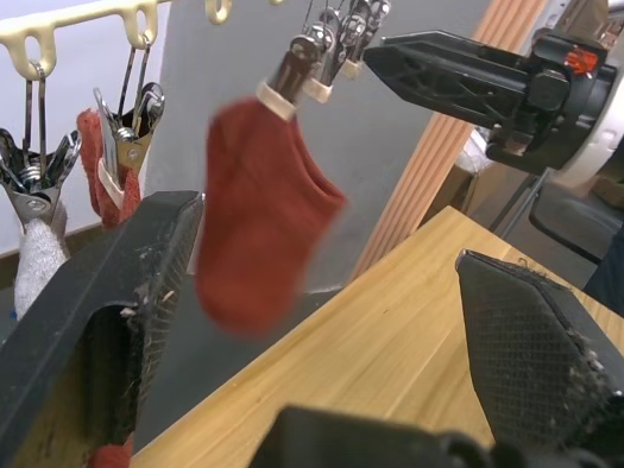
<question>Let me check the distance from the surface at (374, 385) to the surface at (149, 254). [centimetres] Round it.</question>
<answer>31 cm.</answer>
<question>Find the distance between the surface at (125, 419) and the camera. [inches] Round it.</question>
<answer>3 in.</answer>
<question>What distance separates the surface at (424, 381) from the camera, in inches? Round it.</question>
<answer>14 in.</answer>
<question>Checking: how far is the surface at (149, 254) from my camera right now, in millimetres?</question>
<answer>69 mm.</answer>
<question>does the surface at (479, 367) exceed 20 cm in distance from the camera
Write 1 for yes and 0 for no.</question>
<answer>0</answer>
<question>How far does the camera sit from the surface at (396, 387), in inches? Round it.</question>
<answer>14 in.</answer>
